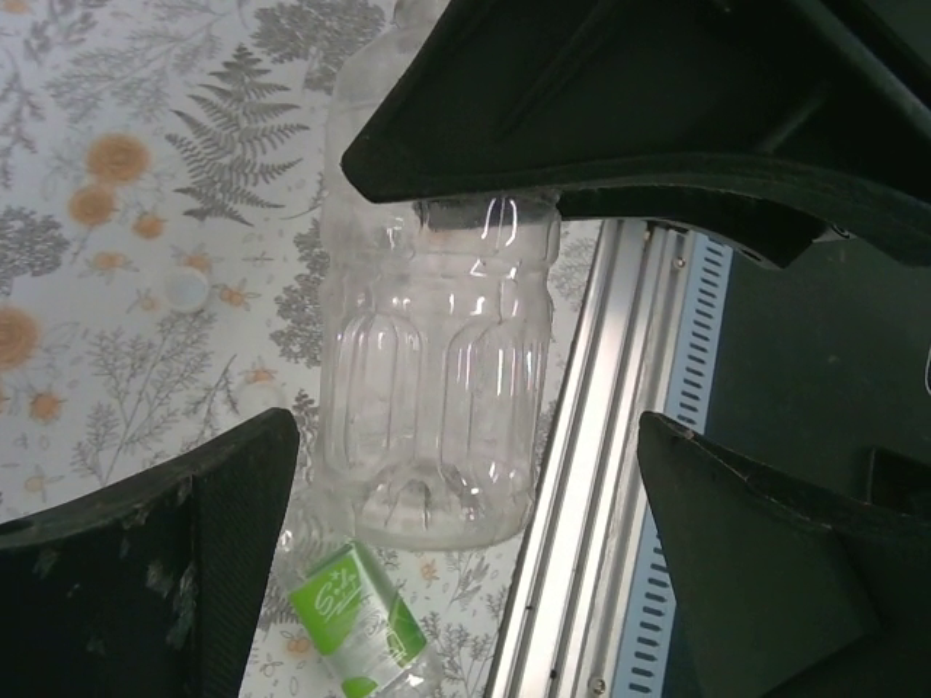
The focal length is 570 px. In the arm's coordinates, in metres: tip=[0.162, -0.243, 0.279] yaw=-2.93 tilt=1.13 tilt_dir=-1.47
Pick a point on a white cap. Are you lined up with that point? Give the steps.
White cap: at (185, 284)
Where the gripper would land if it went straight down: (464, 421)
Error right in the image: about -0.144 m
Error up in the image: about 0.126 m
Image right, in the arm's axes = (cos(yaw), sin(yaw)) = (cos(-2.93), sin(-2.93)) = (-0.978, -0.210)
Image up, in the arm's axes = (-sin(yaw), cos(yaw)) = (0.210, -0.978)
Move = error right * image right + error up * image up = -0.144 * (-0.978, -0.210) + 0.126 * (0.210, -0.978) = (0.167, -0.093) m
Goal = tip + move = (0.162, -0.243) + (0.167, -0.093) = (0.329, -0.336) m
Length of the move = sqrt(0.167^2 + (-0.093)^2) = 0.191 m
Lined up (within 0.02 m)? 0.191 >= 0.02, so no
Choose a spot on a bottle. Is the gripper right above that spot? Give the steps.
Bottle: at (364, 631)
Where the gripper would land if it went straight down: (464, 421)
Error right in the image: about -0.011 m
Error up in the image: about -0.096 m
Image right, in the arm's axes = (cos(yaw), sin(yaw)) = (cos(-2.93), sin(-2.93)) = (-0.978, -0.210)
Image up, in the arm's axes = (-sin(yaw), cos(yaw)) = (0.210, -0.978)
Move = error right * image right + error up * image up = -0.011 * (-0.978, -0.210) + (-0.096) * (0.210, -0.978) = (-0.009, 0.096) m
Goal = tip + move = (0.162, -0.243) + (-0.009, 0.096) = (0.153, -0.147) m
Length of the move = sqrt((-0.009)^2 + 0.096^2) = 0.096 m
Lined up (within 0.02 m)? 0.096 >= 0.02, so no
